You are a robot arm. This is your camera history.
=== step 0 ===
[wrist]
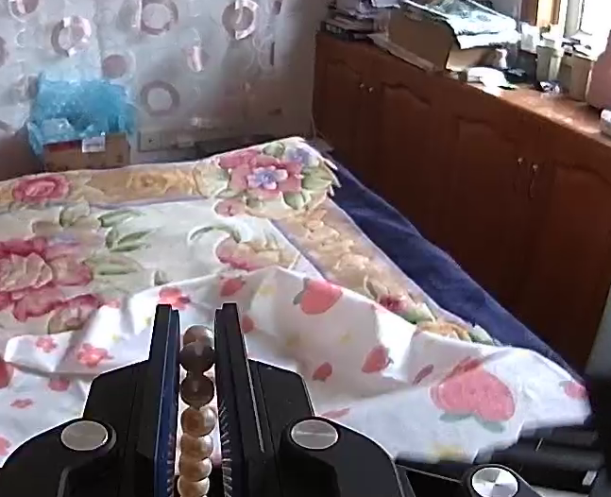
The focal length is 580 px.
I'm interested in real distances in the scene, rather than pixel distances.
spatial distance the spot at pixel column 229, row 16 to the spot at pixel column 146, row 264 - 1279 mm
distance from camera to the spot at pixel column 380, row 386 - 767 mm
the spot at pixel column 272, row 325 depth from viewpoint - 947 mm
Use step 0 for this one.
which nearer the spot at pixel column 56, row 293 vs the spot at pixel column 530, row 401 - the spot at pixel column 530, row 401
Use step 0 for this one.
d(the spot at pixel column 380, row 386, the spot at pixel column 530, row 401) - 294 mm
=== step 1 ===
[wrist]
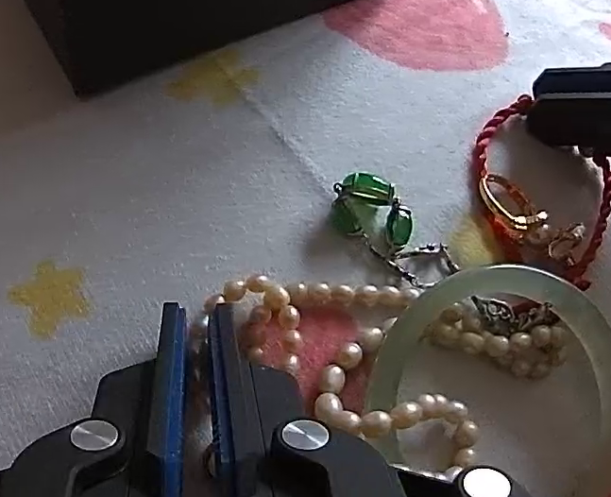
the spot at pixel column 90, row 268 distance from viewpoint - 134 mm
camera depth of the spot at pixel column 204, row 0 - 153 mm
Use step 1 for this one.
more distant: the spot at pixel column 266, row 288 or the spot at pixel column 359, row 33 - the spot at pixel column 359, row 33
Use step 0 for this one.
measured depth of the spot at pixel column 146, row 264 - 1119 mm
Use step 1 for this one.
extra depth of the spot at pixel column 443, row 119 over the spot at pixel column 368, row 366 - 43 mm
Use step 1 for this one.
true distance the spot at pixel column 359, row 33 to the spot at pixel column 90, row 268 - 120 mm
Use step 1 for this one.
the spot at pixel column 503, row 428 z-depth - 132 mm
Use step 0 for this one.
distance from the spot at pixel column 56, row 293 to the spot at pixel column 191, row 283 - 253 mm
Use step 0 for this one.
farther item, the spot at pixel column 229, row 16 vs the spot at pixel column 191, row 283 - the spot at pixel column 229, row 16
